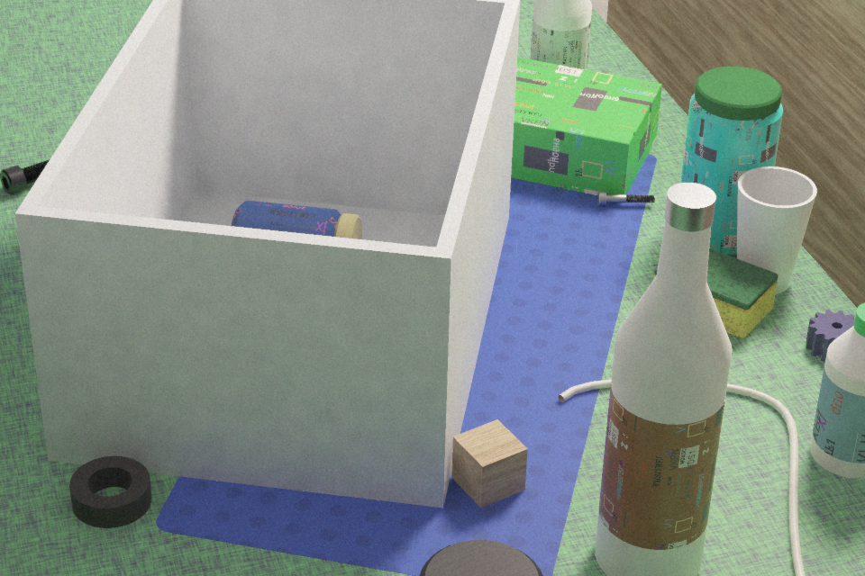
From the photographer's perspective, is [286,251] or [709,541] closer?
[286,251]

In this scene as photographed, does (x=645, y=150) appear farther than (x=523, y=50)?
No

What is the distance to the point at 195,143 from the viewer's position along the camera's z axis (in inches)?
64.46

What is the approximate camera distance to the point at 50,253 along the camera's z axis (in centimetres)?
124.3

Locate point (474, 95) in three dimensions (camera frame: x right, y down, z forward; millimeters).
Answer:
(36, -167, 1565)

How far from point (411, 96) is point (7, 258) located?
38.0cm

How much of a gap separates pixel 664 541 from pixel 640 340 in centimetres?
15.8

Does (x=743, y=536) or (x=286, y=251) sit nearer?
(x=286, y=251)

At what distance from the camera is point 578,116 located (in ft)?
5.498

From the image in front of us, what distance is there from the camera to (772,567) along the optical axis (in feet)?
4.184

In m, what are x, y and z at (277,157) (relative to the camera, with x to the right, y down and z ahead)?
(-0.141, -0.119, 1.632)

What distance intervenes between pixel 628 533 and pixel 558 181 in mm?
528

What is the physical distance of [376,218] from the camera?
1.634 metres

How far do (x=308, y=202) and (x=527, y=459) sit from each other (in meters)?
0.401

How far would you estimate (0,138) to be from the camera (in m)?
1.744

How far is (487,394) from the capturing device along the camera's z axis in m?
1.430

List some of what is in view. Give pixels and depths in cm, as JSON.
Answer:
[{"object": "jar", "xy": [730, 139], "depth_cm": 152.7}, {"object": "bolt", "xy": [623, 198], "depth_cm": 165.7}]

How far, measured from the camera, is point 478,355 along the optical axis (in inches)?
57.98
